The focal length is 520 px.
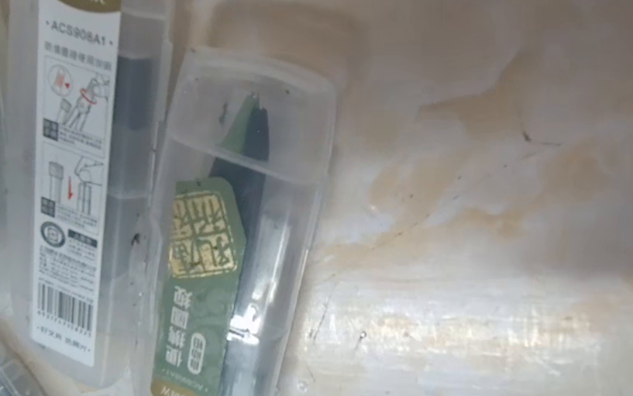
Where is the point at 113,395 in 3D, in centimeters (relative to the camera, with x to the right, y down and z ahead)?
(-7.7, 7.0, 19.2)

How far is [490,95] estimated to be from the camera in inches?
4.95

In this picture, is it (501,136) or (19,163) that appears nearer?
(501,136)

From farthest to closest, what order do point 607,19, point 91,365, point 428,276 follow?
point 91,365 > point 428,276 > point 607,19

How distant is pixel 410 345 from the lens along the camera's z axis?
0.148 metres

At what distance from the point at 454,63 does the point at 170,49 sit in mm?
72

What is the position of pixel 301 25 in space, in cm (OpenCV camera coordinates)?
(-0.4, -4.0, 13.5)

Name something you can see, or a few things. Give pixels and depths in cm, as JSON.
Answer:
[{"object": "compass set cases", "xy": [142, 233], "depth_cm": 14.6}]

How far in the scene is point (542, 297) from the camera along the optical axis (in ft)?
0.437

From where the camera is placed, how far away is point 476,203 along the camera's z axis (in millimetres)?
133

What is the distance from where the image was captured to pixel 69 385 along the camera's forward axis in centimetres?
19.7

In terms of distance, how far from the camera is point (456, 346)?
14.4cm

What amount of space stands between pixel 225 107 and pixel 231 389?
76 millimetres

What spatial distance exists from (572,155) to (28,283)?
161mm

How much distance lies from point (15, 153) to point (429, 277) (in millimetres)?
123

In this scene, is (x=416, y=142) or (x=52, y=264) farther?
(x=52, y=264)

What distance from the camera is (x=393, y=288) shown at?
145 mm

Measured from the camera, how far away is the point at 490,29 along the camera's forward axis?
12.2 cm
